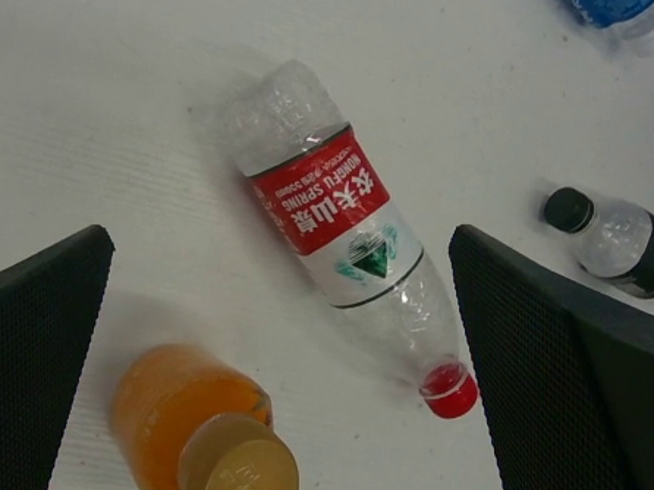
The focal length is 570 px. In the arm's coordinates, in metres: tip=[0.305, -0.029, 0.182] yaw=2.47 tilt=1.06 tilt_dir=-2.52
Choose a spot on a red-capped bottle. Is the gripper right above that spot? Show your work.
Red-capped bottle: at (332, 203)
Spot straight below the gripper: (140, 260)
Gap right in the image: about 0.083 m
Gap up in the image: about 0.029 m
Image right, in the arm's axes = (cos(yaw), sin(yaw)) = (cos(2.47), sin(2.47)) = (-0.783, 0.622)
Image up, in the arm's axes = (-sin(yaw), cos(yaw)) = (-0.622, -0.783)
Move = gap right * image right + gap up * image up = 0.083 * (-0.783, 0.622) + 0.029 * (-0.622, -0.783) = (-0.083, 0.029) m
New position = tip + move = (0.305, -0.029) + (-0.083, 0.029) = (0.222, 0.000) m
Length of the move = sqrt((-0.083)^2 + 0.029^2) = 0.088 m
Lined up (within 0.02 m)? 0.088 >= 0.02, so no
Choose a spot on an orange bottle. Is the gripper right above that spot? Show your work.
Orange bottle: at (194, 436)
Spot straight below the gripper: (140, 260)
Gap right in the image: about 0.005 m
Gap up in the image: about -0.066 m
Image right, in the arm's axes = (cos(yaw), sin(yaw)) = (cos(2.47), sin(2.47)) = (-0.783, 0.622)
Image up, in the arm's axes = (-sin(yaw), cos(yaw)) = (-0.622, -0.783)
Move = gap right * image right + gap up * image up = 0.005 * (-0.783, 0.622) + (-0.066) * (-0.622, -0.783) = (0.037, 0.055) m
New position = tip + move = (0.305, -0.029) + (0.037, 0.055) = (0.342, 0.026) m
Length of the move = sqrt(0.037^2 + 0.055^2) = 0.066 m
Lined up (within 0.02 m)? 0.066 >= 0.02, so no
